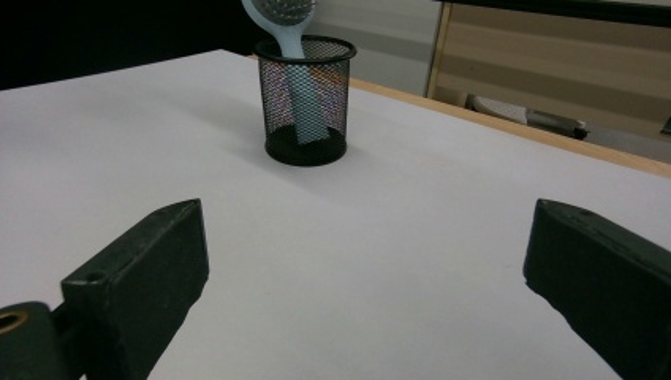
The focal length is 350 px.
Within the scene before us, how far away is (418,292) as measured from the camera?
20.7cm

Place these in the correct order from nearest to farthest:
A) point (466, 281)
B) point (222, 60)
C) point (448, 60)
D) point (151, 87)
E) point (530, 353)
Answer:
point (530, 353), point (466, 281), point (151, 87), point (222, 60), point (448, 60)

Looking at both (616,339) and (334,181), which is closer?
(616,339)

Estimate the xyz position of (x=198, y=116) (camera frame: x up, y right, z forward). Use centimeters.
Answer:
(8.6, -16.0, 40.3)

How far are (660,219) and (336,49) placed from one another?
12.15 inches

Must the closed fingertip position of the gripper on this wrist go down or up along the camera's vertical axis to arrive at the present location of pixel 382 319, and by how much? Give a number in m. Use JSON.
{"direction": "down", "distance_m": 0.065}

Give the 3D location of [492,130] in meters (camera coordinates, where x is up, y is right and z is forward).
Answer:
(0.071, 0.190, 0.411)

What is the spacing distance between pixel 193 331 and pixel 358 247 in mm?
112

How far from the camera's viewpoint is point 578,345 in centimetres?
18.1

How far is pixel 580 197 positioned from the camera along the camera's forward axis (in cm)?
29.9

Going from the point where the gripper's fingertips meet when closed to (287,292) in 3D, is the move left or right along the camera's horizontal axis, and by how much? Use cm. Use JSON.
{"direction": "left", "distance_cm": 3.7}

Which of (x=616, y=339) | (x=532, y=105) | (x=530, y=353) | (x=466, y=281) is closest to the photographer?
(x=616, y=339)

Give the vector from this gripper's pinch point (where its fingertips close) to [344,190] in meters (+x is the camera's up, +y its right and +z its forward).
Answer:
(0.006, -0.001, 0.180)

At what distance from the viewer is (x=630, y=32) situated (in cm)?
104.7

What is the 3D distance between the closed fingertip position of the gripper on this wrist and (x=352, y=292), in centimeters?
10.7

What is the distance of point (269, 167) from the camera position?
318mm

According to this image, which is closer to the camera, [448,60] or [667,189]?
[667,189]

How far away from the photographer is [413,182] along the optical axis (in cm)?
30.7

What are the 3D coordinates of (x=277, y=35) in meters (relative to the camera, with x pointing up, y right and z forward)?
(0.140, -0.052, 0.312)

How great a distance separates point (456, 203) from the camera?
0.284 meters

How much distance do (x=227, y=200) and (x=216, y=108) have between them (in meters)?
0.197

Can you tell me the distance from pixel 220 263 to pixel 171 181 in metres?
0.112

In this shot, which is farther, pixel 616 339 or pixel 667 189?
pixel 667 189

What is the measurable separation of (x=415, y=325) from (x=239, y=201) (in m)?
0.160

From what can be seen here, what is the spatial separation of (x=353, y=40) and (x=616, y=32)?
0.982 meters

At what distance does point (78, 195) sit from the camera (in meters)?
0.270

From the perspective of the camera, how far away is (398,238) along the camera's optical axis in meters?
0.246
